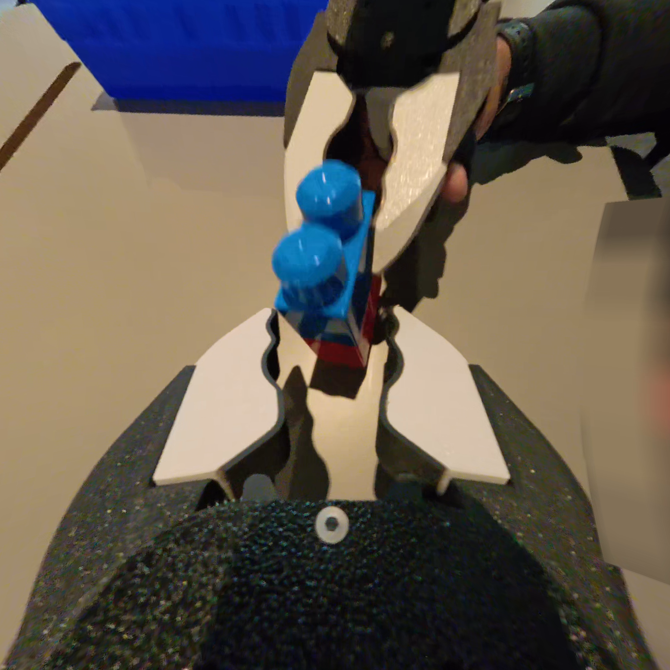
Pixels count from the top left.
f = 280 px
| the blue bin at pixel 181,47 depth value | 10.3 inches |
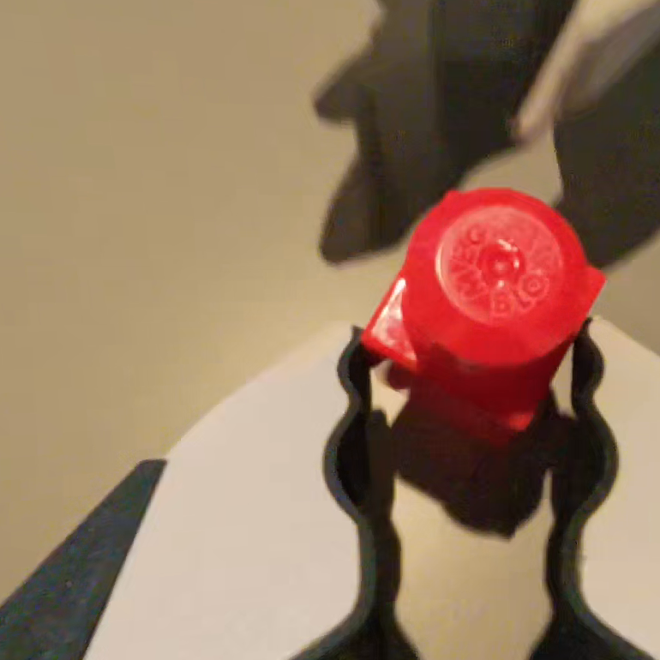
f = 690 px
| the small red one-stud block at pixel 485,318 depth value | 3.7 inches |
